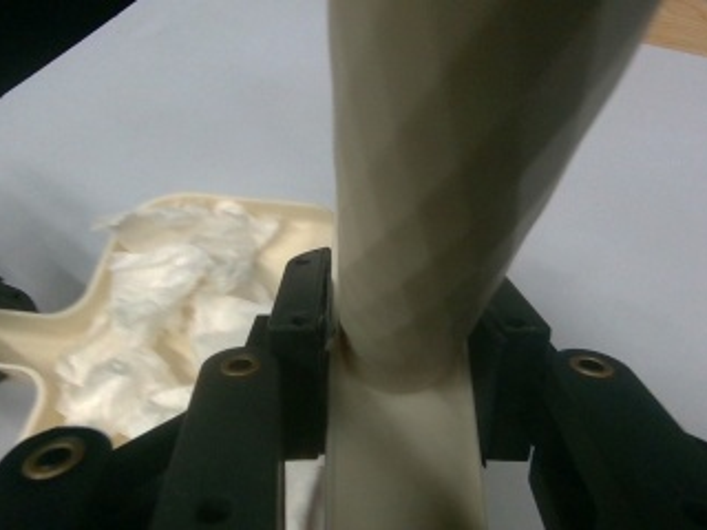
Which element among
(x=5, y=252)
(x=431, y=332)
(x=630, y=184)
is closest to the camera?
(x=431, y=332)

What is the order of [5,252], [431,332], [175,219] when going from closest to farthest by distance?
[431,332]
[175,219]
[5,252]

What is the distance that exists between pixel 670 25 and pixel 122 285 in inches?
15.75

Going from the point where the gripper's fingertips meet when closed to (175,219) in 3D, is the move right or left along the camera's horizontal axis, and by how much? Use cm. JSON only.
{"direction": "left", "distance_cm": 8.8}

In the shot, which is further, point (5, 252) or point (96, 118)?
point (96, 118)

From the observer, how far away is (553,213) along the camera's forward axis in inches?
9.84

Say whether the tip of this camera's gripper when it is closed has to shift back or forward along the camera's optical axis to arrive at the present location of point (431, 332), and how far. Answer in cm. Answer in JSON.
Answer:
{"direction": "back", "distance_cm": 4.6}

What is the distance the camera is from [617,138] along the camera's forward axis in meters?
0.272

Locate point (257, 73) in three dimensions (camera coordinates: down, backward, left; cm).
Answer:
(-14.0, -34.9, 7.0)

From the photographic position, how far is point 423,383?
0.262 feet

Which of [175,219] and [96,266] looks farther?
[96,266]

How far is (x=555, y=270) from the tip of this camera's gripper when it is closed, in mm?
149

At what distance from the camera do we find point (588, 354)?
0.247 feet

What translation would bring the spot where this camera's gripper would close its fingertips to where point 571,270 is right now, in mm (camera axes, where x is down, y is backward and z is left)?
(-4, -118, -98)

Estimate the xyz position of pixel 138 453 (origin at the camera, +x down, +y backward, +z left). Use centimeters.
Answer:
(2.5, -6.4, 2.9)

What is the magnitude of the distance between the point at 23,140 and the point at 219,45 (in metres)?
0.164

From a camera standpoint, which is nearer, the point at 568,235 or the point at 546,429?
the point at 546,429

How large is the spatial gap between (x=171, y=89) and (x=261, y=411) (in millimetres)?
348

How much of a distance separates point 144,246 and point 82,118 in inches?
7.85

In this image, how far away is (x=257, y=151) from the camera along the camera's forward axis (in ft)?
0.993

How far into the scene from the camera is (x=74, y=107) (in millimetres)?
359

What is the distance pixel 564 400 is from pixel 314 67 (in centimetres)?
32.8

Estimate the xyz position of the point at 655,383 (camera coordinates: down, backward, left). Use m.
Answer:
(0.048, -0.198, -0.123)

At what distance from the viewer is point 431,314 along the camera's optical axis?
6.2cm

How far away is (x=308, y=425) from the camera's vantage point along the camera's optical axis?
0.080 metres

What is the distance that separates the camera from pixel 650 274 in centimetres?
22.4

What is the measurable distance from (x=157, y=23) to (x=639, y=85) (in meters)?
0.377
